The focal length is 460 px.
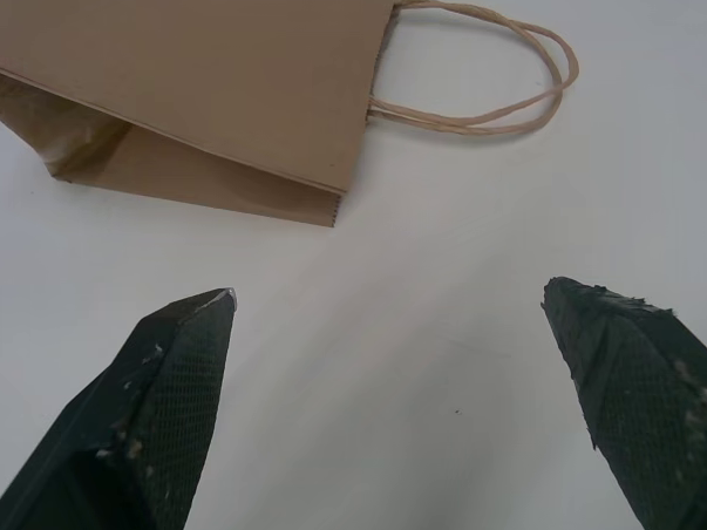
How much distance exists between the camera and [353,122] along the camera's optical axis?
0.20m

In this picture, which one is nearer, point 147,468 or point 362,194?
point 147,468

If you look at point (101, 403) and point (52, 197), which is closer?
point (101, 403)

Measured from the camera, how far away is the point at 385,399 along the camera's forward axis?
161 mm

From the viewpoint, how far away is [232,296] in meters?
0.10

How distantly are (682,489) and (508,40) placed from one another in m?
0.23

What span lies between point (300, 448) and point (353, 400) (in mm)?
24

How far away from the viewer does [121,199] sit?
215mm

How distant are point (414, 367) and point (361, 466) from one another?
3.7 cm

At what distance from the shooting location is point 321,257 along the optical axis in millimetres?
191

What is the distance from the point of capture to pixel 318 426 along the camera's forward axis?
0.16 meters

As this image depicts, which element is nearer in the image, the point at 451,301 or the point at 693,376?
the point at 693,376

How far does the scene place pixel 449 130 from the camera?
0.21 metres

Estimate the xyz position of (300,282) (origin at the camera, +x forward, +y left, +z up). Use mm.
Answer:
(187, 21, -7)

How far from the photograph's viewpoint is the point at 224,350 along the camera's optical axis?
0.319 ft

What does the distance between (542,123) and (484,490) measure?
15.2cm

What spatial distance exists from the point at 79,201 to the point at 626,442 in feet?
0.76

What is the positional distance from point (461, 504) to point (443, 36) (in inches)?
8.37

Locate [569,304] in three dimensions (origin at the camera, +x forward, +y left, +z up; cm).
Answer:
(9.1, -4.2, -0.8)

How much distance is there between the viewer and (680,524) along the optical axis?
0.06 m

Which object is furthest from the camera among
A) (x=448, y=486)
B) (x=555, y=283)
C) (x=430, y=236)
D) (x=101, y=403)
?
(x=430, y=236)

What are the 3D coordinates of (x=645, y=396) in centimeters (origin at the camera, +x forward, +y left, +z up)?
(6.9, -4.4, -2.0)

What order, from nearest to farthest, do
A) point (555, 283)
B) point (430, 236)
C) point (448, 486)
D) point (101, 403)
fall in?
1. point (101, 403)
2. point (555, 283)
3. point (448, 486)
4. point (430, 236)
